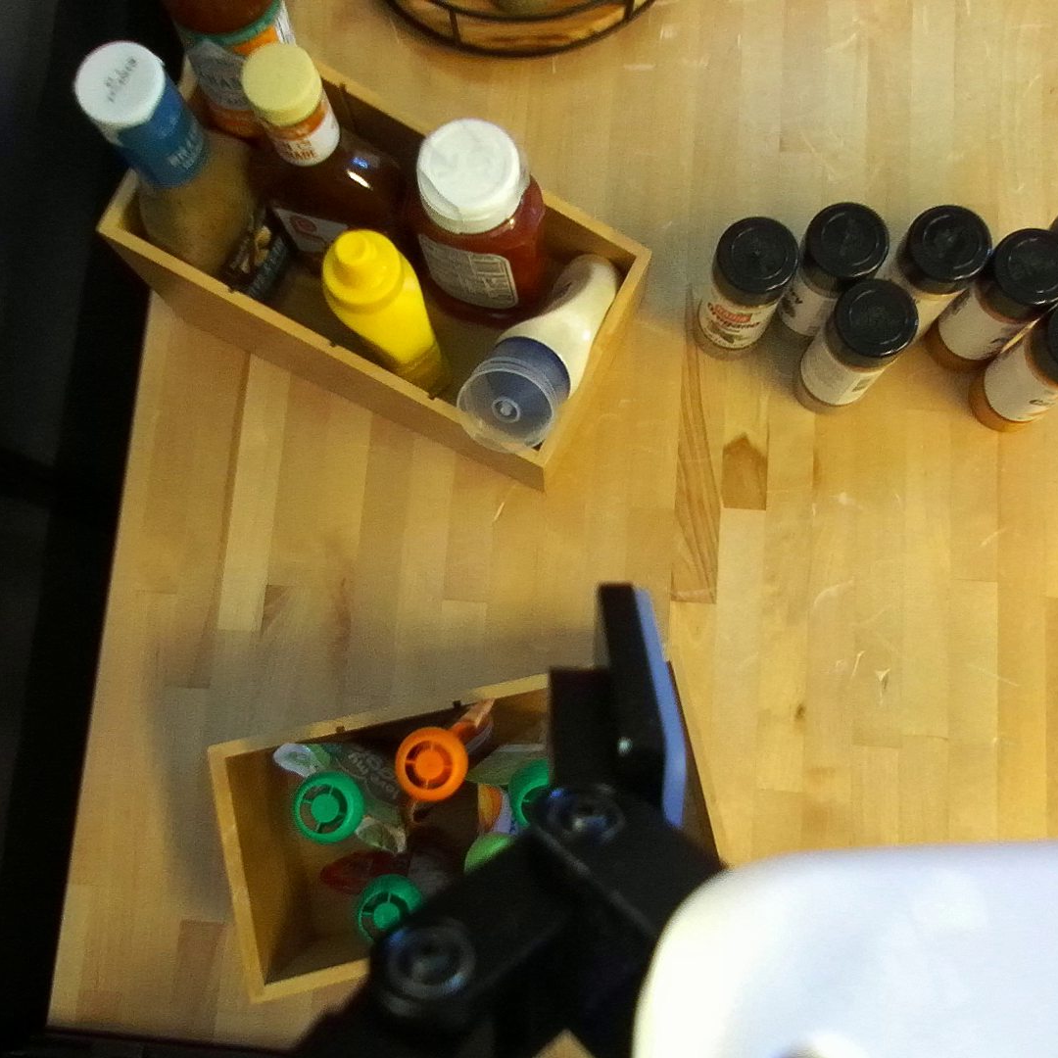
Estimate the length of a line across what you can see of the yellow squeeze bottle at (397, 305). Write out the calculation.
True span ≈ 3.9 cm
Edge pixels: (361, 336), (419, 288)
Span in pixels = √((419 − 361)² + (336 − 288)²) = 75 px
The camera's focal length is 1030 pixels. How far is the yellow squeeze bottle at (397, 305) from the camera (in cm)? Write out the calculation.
Distance = focal length × true span / span in pixels = 1030 × 3.9 / 75 = 53.6 cm
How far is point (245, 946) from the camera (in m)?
0.507
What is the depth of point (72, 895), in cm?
62.7
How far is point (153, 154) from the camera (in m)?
0.495
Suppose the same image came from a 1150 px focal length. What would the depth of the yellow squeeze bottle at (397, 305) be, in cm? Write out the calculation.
Distance = focal length × true span / span in pixels = 1150 × 3.9 / 75 = 59.8 cm
